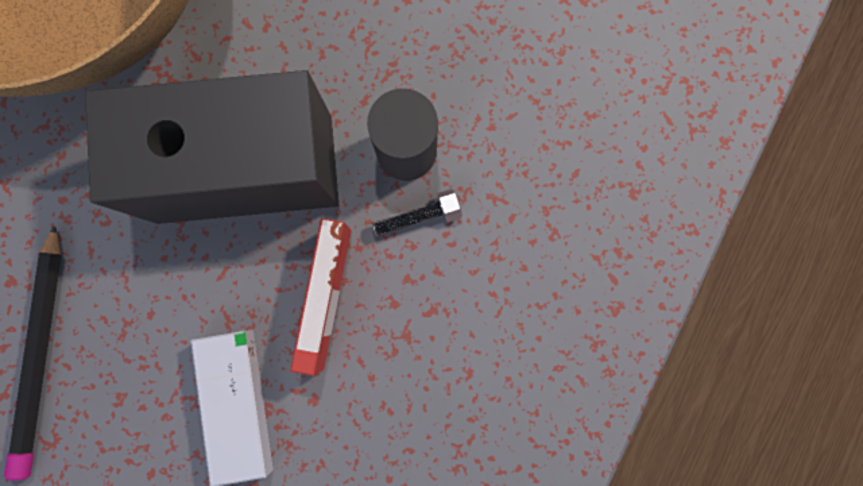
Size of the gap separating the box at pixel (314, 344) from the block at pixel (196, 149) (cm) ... 0.9
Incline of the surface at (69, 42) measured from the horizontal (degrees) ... 0
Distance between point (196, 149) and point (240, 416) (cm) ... 11.6
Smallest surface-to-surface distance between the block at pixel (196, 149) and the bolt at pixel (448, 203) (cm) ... 1.8
